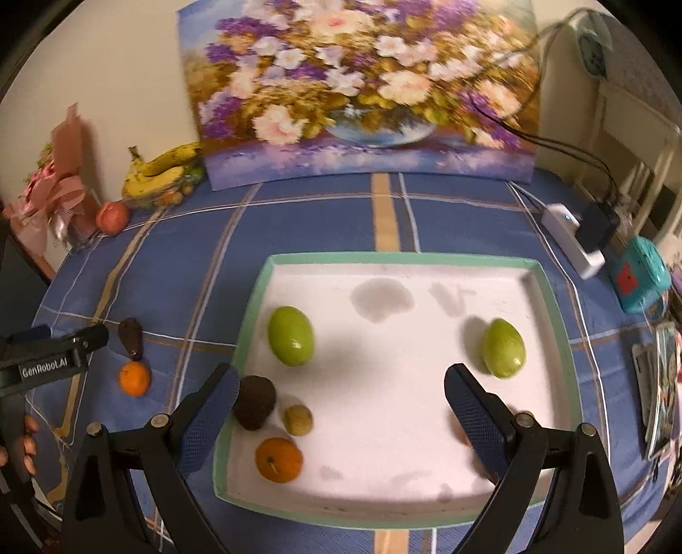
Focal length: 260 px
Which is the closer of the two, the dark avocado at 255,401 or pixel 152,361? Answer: the dark avocado at 255,401
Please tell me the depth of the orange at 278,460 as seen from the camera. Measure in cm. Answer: 15.1cm
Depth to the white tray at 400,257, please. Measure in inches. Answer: 9.9in
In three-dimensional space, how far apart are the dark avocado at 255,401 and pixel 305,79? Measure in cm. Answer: 41.7cm
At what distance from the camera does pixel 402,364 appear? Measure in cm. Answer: 21.3cm
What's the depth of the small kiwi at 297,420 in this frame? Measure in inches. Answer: 6.9in
